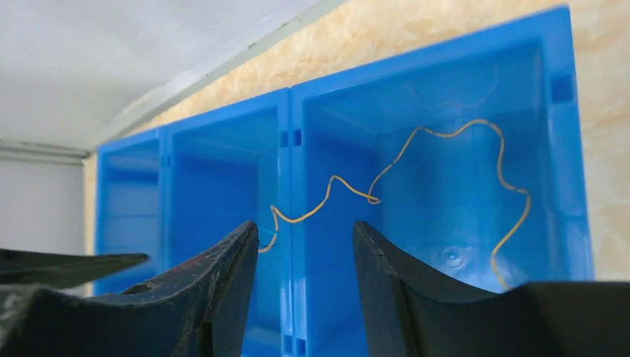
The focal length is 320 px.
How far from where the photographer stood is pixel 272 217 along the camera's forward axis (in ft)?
1.204

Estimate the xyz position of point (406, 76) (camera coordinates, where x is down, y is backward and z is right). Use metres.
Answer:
(-0.058, -0.180, 0.051)

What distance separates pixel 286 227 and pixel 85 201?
70.6 cm

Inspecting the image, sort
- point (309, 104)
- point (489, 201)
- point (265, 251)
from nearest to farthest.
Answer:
point (309, 104) → point (489, 201) → point (265, 251)

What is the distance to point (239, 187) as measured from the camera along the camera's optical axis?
1.178ft

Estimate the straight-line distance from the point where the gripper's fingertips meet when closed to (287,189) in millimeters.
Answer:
70

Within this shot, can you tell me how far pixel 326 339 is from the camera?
219 millimetres

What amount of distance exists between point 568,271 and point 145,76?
54.9 cm

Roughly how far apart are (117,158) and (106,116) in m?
0.269

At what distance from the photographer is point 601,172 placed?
0.210 metres

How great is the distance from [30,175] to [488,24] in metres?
0.834

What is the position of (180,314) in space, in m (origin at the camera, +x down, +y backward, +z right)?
(0.026, -0.061, -0.026)

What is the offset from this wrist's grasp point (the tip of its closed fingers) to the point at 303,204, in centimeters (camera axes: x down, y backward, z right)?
(-0.5, -5.9, -0.4)

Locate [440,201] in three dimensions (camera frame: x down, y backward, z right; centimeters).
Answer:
(1.7, -26.4, 10.3)

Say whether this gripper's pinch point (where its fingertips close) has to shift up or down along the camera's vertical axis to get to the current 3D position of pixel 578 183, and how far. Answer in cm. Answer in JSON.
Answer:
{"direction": "up", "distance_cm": 1.9}

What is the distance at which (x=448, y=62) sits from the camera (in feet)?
0.539

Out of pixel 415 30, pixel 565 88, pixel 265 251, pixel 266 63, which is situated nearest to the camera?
pixel 565 88

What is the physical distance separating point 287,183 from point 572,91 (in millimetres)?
156

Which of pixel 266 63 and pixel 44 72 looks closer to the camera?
pixel 266 63

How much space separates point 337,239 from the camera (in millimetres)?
235

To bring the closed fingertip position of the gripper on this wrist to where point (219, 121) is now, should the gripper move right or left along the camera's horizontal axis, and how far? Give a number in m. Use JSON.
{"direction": "left", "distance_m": 0.075}

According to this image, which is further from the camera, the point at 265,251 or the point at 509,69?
the point at 265,251

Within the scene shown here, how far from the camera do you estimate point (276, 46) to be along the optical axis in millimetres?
385

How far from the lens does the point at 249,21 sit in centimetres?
39.9

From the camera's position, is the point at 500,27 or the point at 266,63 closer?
the point at 500,27

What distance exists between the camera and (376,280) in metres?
0.102

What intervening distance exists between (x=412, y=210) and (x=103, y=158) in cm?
35.9
